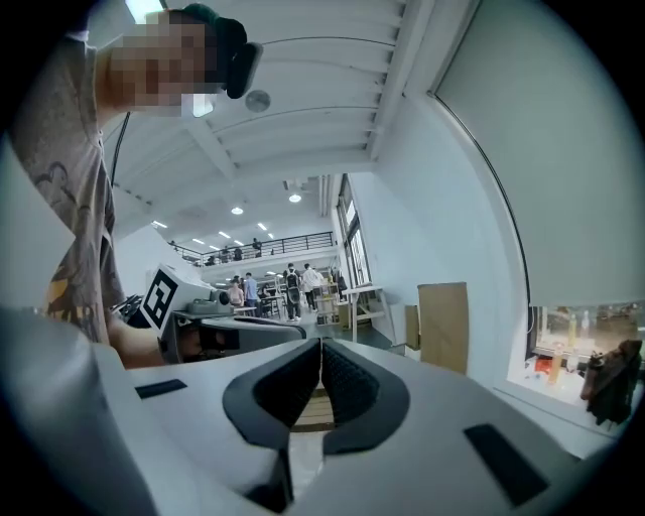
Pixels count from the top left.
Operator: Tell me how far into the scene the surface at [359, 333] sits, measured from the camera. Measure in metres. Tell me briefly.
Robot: Maybe 2.36 m.
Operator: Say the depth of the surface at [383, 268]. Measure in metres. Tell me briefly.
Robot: Somewhere near 2.32 m.
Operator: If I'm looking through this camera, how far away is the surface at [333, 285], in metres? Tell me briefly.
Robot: Somewhere near 3.33 m.
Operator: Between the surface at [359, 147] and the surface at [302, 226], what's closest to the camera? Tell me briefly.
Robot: Should be the surface at [359, 147].
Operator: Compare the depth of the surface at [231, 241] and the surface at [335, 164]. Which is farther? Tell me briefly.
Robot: Farther: the surface at [231, 241]
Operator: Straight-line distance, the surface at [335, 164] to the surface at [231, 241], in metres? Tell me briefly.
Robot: 5.09 m or so.
